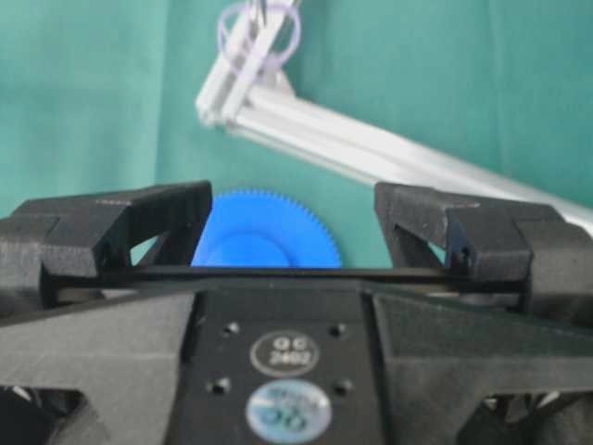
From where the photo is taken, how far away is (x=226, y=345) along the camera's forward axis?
3.43 inches

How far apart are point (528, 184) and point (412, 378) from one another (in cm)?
32.3

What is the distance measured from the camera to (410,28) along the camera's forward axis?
1.328 feet

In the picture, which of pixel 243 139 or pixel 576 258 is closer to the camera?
pixel 576 258

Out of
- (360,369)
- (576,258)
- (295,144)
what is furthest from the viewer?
(295,144)

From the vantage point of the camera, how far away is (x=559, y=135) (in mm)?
382

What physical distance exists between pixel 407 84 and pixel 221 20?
13.1cm

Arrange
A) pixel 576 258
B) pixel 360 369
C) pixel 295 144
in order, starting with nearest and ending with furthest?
pixel 360 369
pixel 576 258
pixel 295 144

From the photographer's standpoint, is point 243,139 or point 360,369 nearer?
point 360,369

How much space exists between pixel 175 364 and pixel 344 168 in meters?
0.300

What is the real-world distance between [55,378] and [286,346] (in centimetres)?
3.4

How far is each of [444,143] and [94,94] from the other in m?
0.233

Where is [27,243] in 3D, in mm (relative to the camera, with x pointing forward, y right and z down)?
(111, -49, 2)

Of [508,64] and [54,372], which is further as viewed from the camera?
[508,64]

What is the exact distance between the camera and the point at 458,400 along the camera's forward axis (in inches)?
3.35

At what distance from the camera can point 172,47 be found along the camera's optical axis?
15.96 inches

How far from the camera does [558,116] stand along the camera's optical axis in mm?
385

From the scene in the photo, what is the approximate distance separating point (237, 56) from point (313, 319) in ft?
1.025

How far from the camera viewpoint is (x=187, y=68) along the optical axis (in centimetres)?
40.2

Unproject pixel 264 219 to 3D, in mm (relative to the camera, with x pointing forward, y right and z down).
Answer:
(375, -18, -7)

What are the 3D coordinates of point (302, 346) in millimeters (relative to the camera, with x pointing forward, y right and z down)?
(87, 1, 17)

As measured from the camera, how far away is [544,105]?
1.269 feet

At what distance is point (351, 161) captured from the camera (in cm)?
36.7
